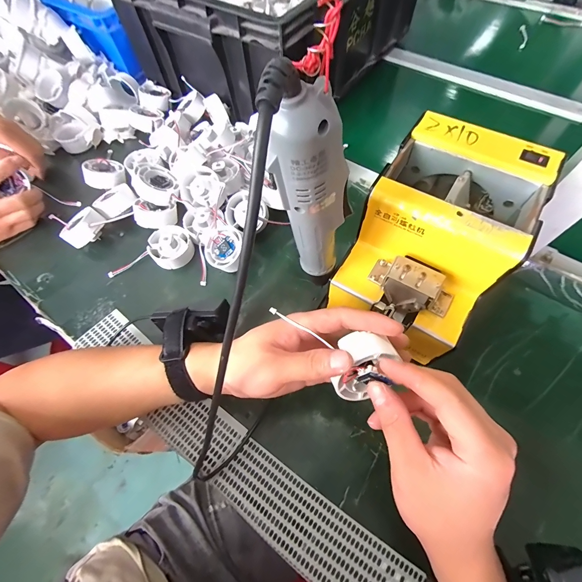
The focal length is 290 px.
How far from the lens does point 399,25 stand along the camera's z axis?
59.2cm

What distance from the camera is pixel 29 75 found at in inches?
19.91

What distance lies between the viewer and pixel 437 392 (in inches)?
7.05

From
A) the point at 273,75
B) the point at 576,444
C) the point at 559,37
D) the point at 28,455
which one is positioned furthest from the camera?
the point at 559,37

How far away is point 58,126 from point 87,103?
6.8 centimetres

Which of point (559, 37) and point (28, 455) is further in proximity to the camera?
point (559, 37)

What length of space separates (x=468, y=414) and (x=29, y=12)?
807mm

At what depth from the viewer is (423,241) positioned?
9.88 inches

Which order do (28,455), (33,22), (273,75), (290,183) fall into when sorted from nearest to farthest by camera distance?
(273,75) → (290,183) → (28,455) → (33,22)

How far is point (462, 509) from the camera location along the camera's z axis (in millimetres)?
169

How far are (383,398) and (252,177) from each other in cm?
16.5

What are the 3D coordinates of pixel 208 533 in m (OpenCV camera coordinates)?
(-0.106, 0.312, 0.377)

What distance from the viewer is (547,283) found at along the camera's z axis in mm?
347

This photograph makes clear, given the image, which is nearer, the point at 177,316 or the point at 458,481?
the point at 458,481

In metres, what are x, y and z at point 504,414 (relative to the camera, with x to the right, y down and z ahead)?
(0.212, 0.123, 0.292)

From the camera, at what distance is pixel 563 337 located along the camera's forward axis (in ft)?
1.064

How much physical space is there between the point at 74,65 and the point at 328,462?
28.97 inches

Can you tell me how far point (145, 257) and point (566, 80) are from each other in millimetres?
1136

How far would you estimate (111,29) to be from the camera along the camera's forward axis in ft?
1.620

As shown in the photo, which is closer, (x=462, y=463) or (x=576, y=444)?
(x=462, y=463)

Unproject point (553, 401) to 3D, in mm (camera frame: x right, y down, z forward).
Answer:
(264, 111, 297)

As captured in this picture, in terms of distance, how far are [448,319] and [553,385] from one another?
0.157 m

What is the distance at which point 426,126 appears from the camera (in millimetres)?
272
